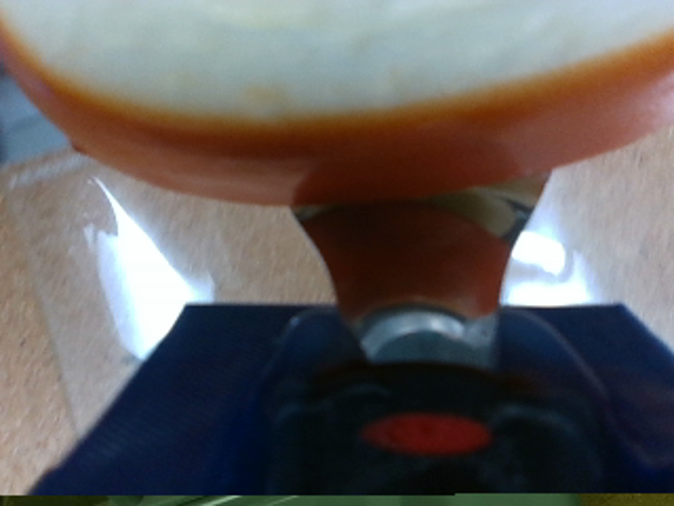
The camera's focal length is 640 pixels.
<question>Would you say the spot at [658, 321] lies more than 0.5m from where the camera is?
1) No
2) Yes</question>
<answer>1)</answer>
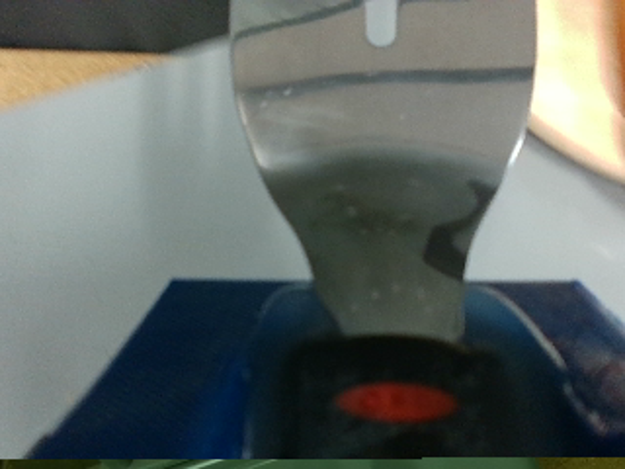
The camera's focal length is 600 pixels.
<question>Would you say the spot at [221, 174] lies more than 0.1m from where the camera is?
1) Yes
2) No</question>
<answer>1)</answer>
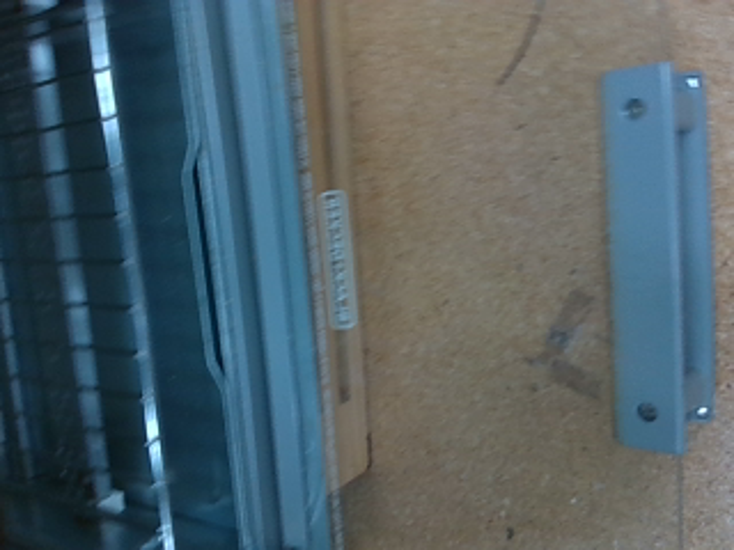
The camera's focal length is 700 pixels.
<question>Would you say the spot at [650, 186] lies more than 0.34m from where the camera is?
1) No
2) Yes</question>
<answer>1)</answer>
